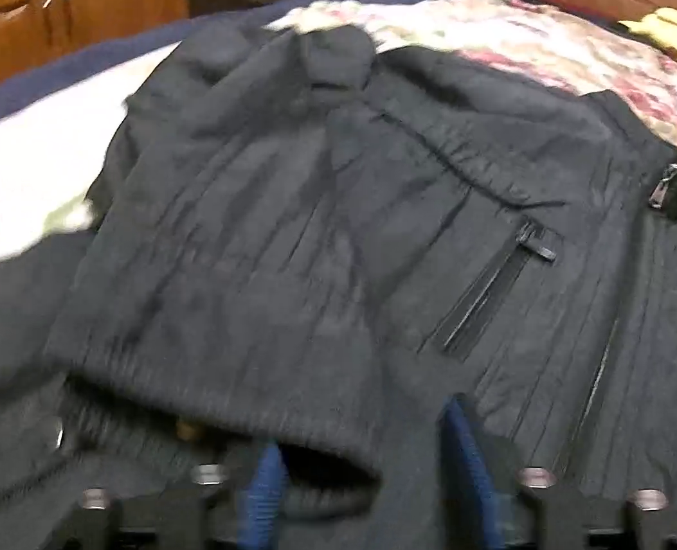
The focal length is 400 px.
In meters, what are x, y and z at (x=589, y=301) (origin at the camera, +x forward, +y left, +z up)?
(0.172, -0.127, -0.012)

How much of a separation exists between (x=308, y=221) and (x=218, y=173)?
3.9 centimetres

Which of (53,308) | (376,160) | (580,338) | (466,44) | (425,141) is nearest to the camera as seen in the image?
(53,308)

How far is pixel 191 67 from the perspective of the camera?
200 millimetres

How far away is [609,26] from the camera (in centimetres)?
91.9

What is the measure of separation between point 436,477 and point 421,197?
0.471 ft

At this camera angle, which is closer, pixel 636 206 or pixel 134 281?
pixel 134 281

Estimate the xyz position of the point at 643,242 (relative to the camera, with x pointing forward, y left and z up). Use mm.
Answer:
(209, -205, 26)

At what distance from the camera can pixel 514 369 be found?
145 mm

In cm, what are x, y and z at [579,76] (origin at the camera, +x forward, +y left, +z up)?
(50.1, -38.5, 33.5)

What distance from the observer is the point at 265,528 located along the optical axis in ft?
0.222

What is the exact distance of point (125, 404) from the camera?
4.65 inches

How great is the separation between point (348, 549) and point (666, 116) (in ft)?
2.547

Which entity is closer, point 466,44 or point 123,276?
point 123,276

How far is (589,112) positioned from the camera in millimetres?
287

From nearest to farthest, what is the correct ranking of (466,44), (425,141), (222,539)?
(222,539)
(425,141)
(466,44)

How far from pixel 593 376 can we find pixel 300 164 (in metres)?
0.154

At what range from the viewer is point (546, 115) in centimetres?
27.4

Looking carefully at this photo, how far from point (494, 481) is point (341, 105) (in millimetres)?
224

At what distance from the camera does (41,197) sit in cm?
22.1

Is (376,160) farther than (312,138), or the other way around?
(376,160)

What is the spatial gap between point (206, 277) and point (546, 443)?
0.129 meters

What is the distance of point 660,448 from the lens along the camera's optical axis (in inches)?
4.57
